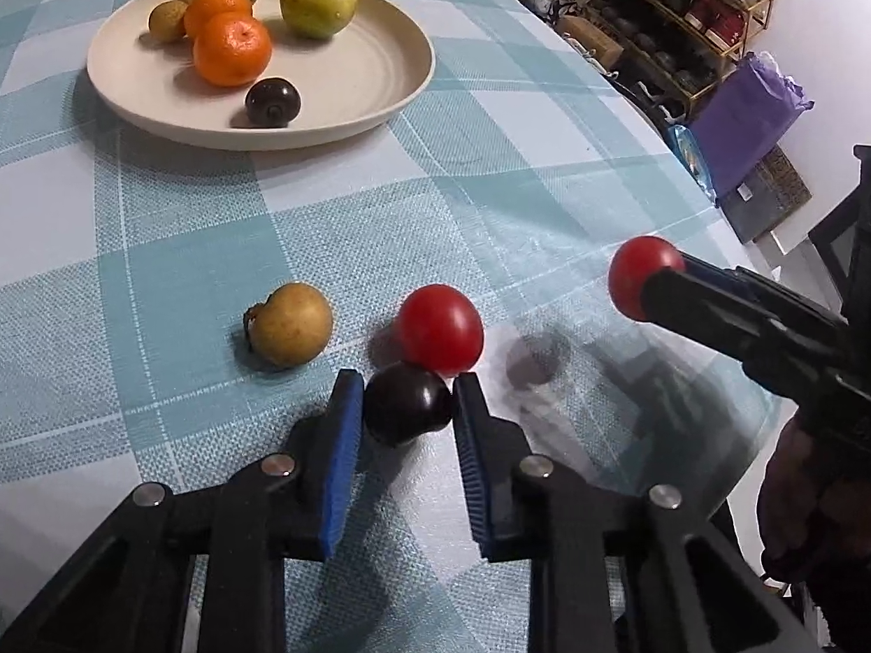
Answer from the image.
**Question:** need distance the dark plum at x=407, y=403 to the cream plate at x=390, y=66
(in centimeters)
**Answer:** 20.8 cm.

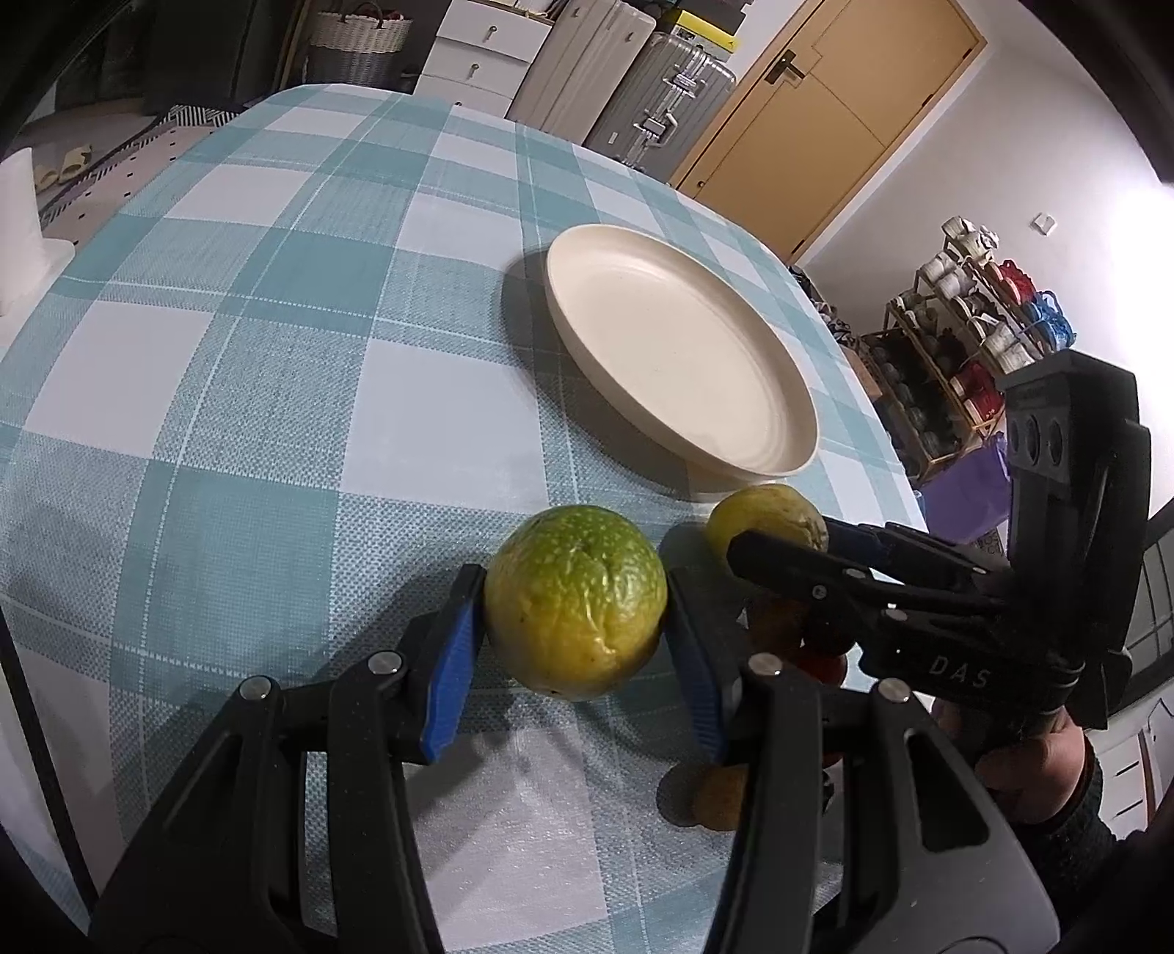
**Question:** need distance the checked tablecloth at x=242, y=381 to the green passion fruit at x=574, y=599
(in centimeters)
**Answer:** 14.5 cm.

